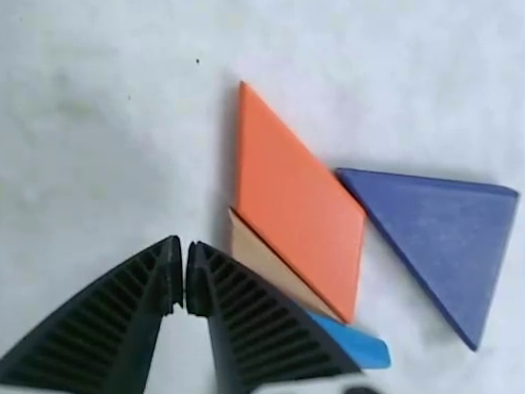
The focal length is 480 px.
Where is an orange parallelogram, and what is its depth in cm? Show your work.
Position in the image: (294, 195)
Edge pixels: (259, 237), (329, 170)
Apparent size = sqrt((329 - 259)^2 + (237 - 170)^2) = 97 px
Real size: about 2.6 cm
Depth = focal length * real size / apparent size = 480 * 2.6 / 97 = 12.9 cm
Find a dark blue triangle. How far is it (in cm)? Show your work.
Position in the image: (444, 230)
Edge pixels: (403, 261), (502, 186)
Apparent size = sqrt((502 - 403)^2 + (261 - 186)^2) = 124 px
Real size: about 3.2 cm
Depth = focal length * real size / apparent size = 480 * 3.2 / 124 = 12.4 cm
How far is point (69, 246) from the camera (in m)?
0.143
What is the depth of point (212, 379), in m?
0.154
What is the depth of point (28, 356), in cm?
8.7
